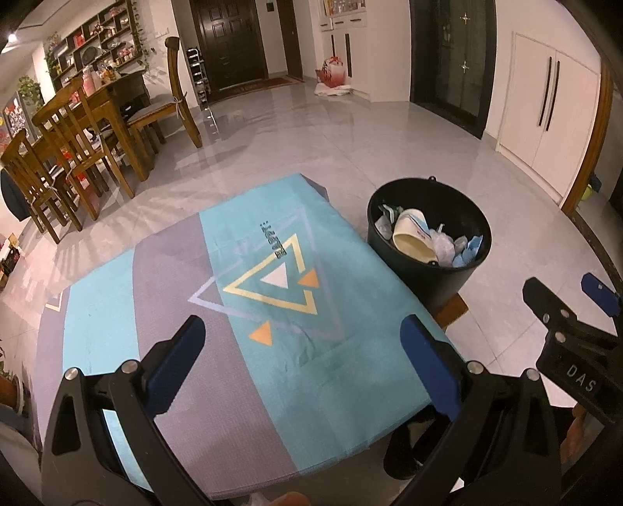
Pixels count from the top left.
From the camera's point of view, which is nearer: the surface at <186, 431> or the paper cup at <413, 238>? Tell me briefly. The surface at <186, 431>, I think.
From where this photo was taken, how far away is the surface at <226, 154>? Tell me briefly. About 140.3 centimeters.
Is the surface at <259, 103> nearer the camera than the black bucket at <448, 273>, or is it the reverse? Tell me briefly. The black bucket at <448, 273> sits closer.
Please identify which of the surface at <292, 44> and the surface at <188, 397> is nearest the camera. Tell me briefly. The surface at <188, 397> is closer.
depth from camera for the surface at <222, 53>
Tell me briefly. It's roughly 293.2 centimeters from the lens.
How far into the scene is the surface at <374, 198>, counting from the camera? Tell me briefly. Depth: 38.5 centimeters.
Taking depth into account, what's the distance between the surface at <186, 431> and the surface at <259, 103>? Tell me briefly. Roughly 276.5 centimeters in a straight line.
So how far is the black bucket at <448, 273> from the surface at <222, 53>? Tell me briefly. Somewhere around 465.4 centimeters.
